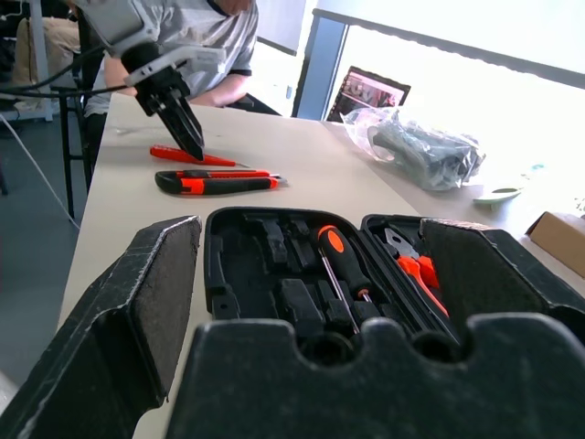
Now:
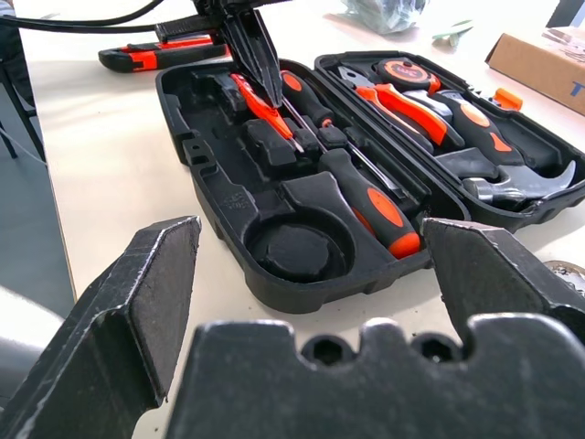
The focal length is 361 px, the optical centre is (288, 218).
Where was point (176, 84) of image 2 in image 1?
[225, 224]
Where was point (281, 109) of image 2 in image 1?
[320, 269]
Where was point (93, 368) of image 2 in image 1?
on the gripper
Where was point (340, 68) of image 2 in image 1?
[386, 230]
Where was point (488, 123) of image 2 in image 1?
hidden
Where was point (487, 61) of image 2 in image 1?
[528, 234]
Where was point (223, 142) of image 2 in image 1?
[255, 294]
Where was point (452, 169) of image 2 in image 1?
hidden
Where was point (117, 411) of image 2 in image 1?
on the gripper
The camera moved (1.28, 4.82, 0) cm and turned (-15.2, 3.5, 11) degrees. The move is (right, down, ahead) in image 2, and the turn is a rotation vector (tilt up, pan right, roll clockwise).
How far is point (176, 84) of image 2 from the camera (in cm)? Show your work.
Match in image 1: (225, 224)
Lens distortion: small
Corrected for the turn = (225, 224) rotated by (15.2, -3.5, -11) degrees = (193, 141)
Shift in y = 141 - 84 = 57 px
Pixels from centre = 141 - 218 = -77 px
Depth = (focal length * move down - pixels from centre * move ahead) / shift = (361 * 4.82 - (-77) * 0) / 57 = (1740.02 - 0) / 57 = 1740.02 / 57 = 30.5 cm
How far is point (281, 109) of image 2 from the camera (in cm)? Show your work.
Match in image 1: (320, 269)
Lens distortion: small
Corrected for the turn = (320, 269) rotated by (15.2, -3.5, -11) degrees = (298, 168)
Shift in y = 168 - 109 = 59 px
Pixels from centre = 168 - 218 = -50 px
Depth = (focal length * move down - pixels from centre * move ahead) / shift = (361 * 4.82 - (-50) * 0) / 59 = (1740.02 - 0) / 59 = 1740.02 / 59 = 29.5 cm
